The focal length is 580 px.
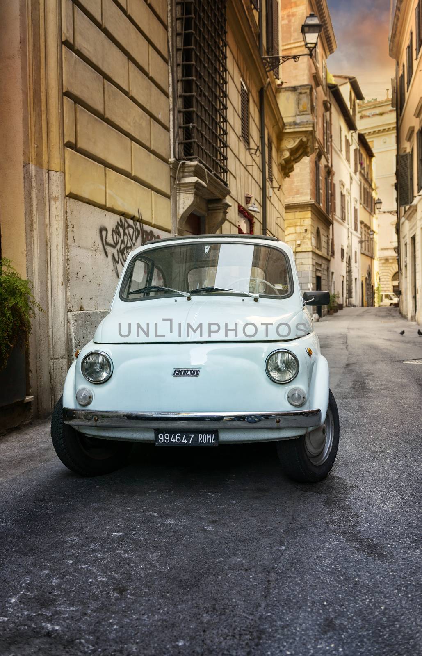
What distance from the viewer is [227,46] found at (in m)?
14.5

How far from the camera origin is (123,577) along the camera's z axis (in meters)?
2.53

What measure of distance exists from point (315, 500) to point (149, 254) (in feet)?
8.11

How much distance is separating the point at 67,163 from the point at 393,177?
2551 inches

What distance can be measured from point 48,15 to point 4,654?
6735 mm

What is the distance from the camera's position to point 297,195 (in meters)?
30.4

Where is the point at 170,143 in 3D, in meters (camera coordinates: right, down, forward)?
(-0.76, -3.49, 10.87)

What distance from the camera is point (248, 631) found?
2.09m

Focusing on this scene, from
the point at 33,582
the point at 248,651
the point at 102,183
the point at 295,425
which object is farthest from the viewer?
the point at 102,183

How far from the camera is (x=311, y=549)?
9.12ft

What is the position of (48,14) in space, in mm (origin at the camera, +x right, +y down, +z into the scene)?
(-1875, -3619, 6645)

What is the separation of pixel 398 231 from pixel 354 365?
2599 centimetres

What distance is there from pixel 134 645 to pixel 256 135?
18444mm

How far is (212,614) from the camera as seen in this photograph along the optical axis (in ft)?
7.24

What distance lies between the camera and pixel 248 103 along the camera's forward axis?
57.2 ft

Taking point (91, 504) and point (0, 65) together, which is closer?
point (91, 504)

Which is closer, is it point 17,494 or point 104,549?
point 104,549

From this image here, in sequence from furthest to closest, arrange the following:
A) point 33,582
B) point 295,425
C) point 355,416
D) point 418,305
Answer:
point 418,305 > point 355,416 > point 295,425 > point 33,582

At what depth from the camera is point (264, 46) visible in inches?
747

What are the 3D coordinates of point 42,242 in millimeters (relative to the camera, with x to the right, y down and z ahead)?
(-1885, -958, 6422)

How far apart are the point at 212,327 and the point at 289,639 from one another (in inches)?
79.2

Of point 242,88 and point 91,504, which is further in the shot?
point 242,88

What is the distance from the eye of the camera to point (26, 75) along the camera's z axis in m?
6.29
